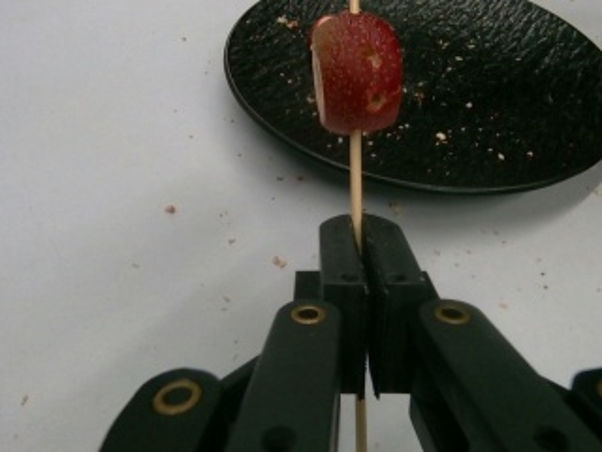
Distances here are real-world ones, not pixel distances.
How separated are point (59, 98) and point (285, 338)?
0.730 feet

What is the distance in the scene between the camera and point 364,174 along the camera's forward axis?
0.523 ft

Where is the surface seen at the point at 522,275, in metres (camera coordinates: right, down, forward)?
(0.088, 0.020, 0.159)

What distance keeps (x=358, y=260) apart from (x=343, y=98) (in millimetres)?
33

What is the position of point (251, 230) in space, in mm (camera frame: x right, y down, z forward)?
(-21, 2, 172)

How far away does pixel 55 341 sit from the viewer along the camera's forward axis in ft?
0.467

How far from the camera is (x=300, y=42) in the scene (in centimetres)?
23.9

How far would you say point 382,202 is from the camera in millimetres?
182

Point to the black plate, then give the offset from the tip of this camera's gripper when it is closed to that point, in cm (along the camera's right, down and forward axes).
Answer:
(520,123), offset (9.6, -5.9, 8.7)

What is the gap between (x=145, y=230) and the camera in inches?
6.76

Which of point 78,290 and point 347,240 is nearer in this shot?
point 347,240

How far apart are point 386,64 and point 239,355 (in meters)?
0.103

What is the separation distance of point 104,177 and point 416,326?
0.168m

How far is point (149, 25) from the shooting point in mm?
275

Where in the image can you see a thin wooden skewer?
(352, 179)

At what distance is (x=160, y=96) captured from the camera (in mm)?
227

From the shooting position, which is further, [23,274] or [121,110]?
[121,110]

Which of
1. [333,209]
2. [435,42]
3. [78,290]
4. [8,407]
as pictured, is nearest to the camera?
[8,407]

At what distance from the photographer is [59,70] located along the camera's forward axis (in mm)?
241
